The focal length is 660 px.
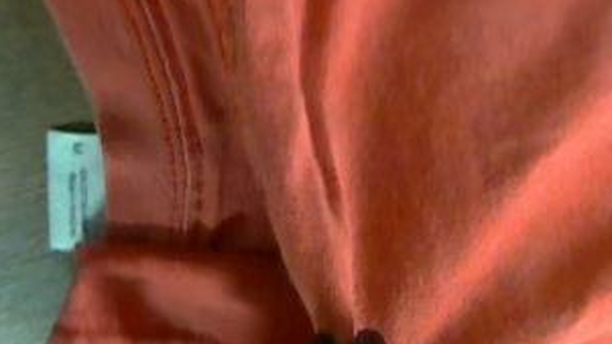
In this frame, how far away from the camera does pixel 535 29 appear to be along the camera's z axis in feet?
0.545

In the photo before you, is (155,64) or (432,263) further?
(432,263)

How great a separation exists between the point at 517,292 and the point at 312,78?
89 mm

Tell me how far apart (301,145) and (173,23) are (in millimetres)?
40

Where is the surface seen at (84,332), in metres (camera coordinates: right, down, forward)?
(-0.055, 0.040, 0.173)

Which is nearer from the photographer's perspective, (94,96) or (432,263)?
(94,96)

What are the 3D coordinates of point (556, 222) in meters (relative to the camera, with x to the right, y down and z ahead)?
(0.073, 0.015, 0.187)

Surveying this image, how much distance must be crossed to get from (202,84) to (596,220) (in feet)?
0.396

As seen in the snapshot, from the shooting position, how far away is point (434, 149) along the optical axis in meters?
0.170

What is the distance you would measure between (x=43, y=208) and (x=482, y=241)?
0.114 meters

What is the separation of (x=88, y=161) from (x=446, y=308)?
102 millimetres

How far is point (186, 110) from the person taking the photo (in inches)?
6.22

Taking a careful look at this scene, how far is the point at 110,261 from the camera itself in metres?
0.171

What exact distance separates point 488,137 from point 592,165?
3.7cm

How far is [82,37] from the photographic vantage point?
0.148m

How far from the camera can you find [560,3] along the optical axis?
165 mm

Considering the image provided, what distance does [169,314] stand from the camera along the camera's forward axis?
0.176m

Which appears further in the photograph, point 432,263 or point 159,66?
point 432,263

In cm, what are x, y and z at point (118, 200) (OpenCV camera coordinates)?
(-4.6, 0.7, 16.8)

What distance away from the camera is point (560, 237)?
0.189 metres

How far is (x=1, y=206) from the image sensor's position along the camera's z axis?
167 millimetres
